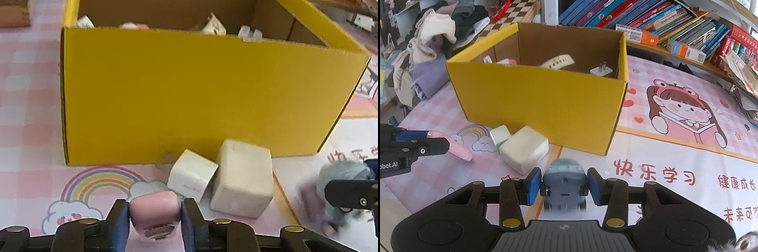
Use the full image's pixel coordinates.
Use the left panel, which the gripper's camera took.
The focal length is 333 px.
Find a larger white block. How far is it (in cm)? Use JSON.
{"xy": [242, 184], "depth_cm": 22.8}
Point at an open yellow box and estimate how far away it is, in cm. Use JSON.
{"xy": [202, 95], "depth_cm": 22.6}
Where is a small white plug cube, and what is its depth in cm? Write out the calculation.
Location: (193, 175)
Edge pixels: (181, 195), (200, 156)
Span in the image = sqrt((200 - 181)^2 + (195 - 156)^2) = 43 px
Physical span ≈ 3.2 cm
Distance = focal length * physical span / span in the image = 333 * 3.2 / 43 = 24.8 cm
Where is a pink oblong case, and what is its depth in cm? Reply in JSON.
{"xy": [154, 214], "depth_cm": 13.9}
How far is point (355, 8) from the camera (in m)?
0.685
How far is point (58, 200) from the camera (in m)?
0.228
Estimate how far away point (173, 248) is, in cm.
21.4
